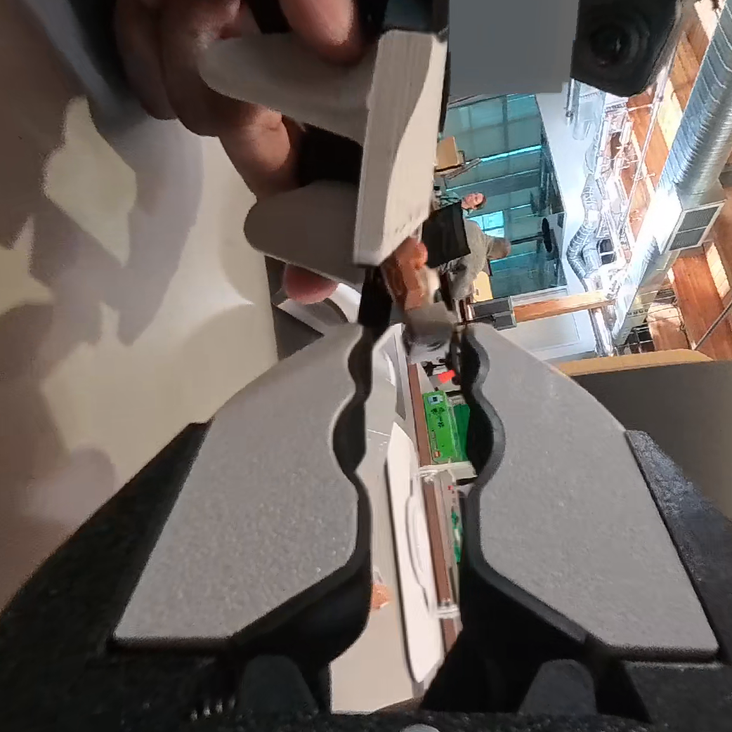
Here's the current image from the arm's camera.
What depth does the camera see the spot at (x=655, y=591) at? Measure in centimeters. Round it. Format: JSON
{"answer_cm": 7}

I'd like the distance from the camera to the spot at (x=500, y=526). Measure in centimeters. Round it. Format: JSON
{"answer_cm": 8}

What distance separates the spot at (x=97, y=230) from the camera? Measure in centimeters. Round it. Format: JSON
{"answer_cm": 18}

